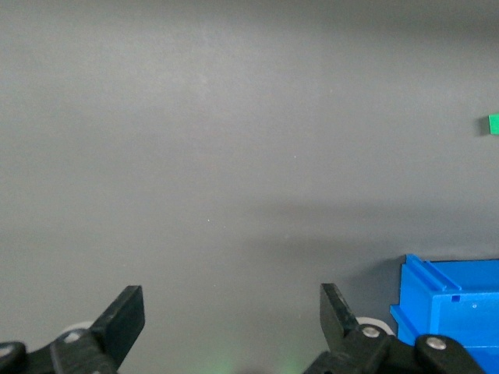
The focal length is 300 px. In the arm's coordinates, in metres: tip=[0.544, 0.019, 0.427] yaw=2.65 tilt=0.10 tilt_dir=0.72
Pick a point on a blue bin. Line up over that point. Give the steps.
Blue bin: at (449, 298)
Where the gripper would land: (254, 182)
Offset right in the picture: about 0.304 m
Offset up in the picture: about -0.164 m
Picture right, in the arm's axes = (cos(yaw), sin(yaw)) = (cos(2.65), sin(2.65)) = (-0.882, 0.472)
Picture up, in the arm's axes = (-sin(yaw), cos(yaw)) = (-0.472, -0.882)
Move = offset right * picture right + offset up * picture up = 0.304 * (-0.882, 0.472) + (-0.164) * (-0.472, -0.882) = (-0.191, 0.288) m
Goal = tip + move = (0.544, 0.019) + (-0.191, 0.288) = (0.353, 0.307) m
Distance to move = sqrt((-0.191)^2 + 0.288^2) = 0.346 m
Already lined up (within 0.02 m)? 0.346 >= 0.02, so no
